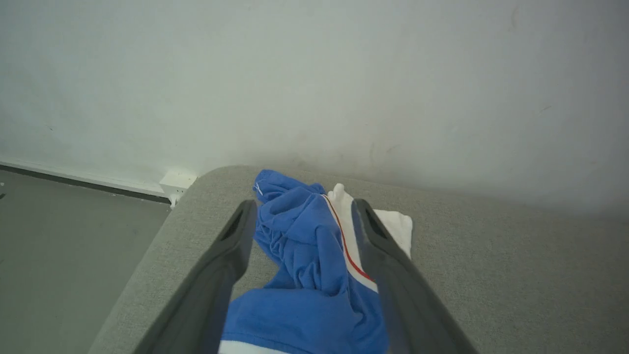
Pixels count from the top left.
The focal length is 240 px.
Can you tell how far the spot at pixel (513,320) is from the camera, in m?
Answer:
0.271
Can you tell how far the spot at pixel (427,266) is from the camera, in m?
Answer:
0.316
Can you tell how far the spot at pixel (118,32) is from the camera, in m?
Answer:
0.388
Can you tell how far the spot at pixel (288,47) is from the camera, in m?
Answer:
0.364
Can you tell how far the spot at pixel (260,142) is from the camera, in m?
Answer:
0.513
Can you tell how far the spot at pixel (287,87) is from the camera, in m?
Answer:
0.412
